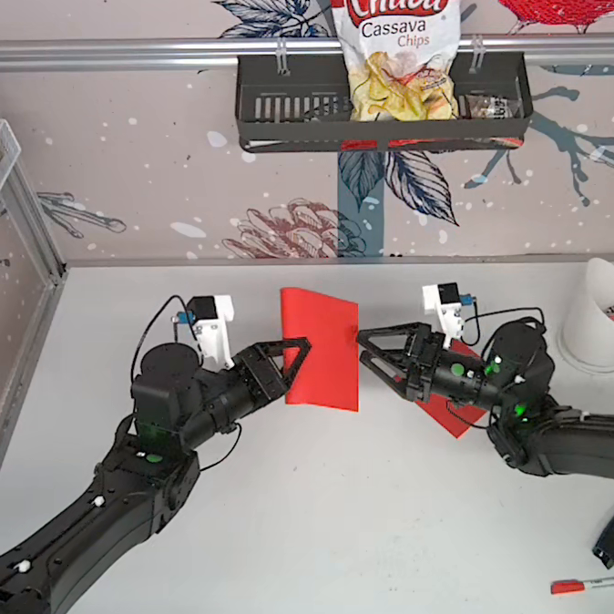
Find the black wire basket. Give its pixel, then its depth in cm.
(285, 103), 95.6 cm
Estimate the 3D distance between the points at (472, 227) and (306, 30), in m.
0.477
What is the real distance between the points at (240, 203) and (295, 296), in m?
0.419
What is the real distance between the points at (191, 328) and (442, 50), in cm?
48.6
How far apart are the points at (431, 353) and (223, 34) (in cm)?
56.8
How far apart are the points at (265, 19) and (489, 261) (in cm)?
60.3
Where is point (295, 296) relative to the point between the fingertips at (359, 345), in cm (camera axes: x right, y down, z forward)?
-8.0, -6.2, -0.3
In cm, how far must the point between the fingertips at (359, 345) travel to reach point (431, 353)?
10.4
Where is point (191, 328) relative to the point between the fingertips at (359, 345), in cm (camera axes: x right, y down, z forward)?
-19.2, -2.4, -9.1
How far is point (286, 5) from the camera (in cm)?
94.0
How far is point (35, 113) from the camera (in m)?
1.059
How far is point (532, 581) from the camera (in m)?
0.856
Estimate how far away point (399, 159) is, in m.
1.148
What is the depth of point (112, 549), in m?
0.559
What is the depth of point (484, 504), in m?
0.934
